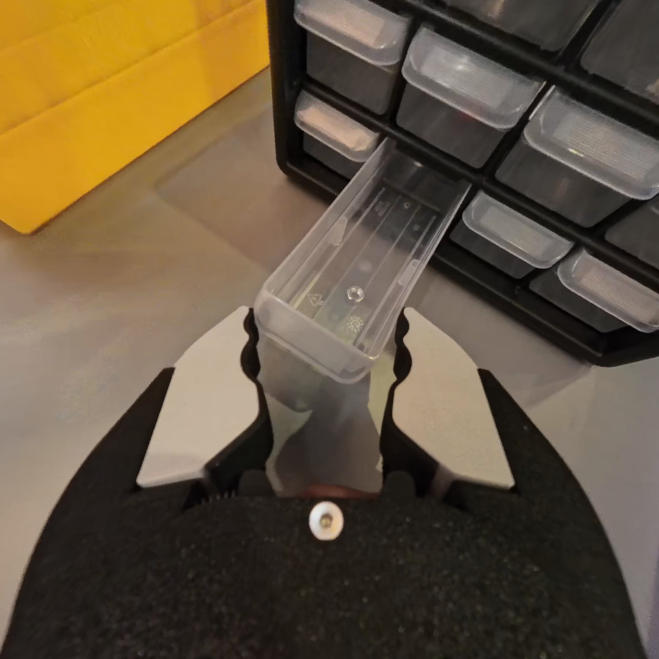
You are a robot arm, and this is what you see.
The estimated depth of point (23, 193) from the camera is 159 mm.
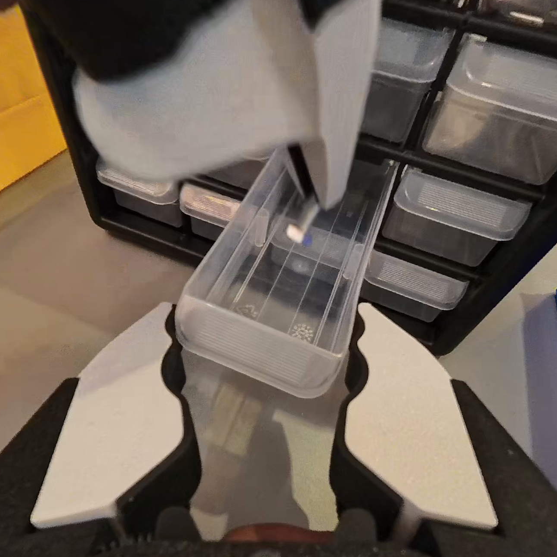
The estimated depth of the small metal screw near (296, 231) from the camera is 148 mm.
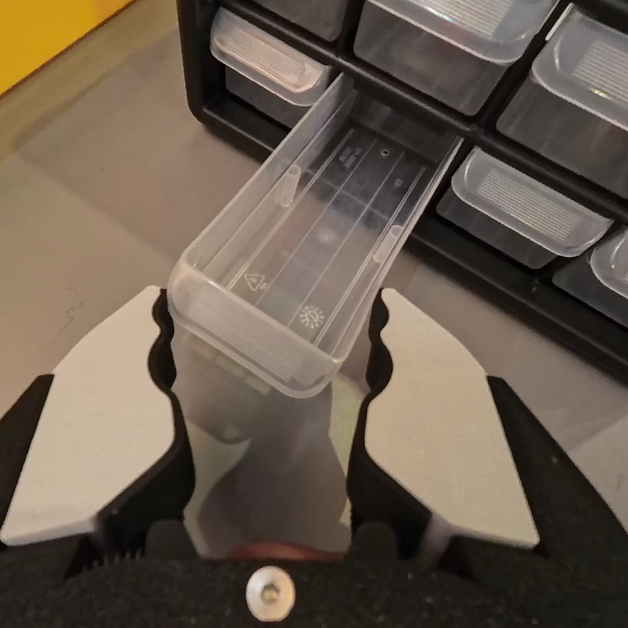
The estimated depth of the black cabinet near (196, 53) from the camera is 173 mm.
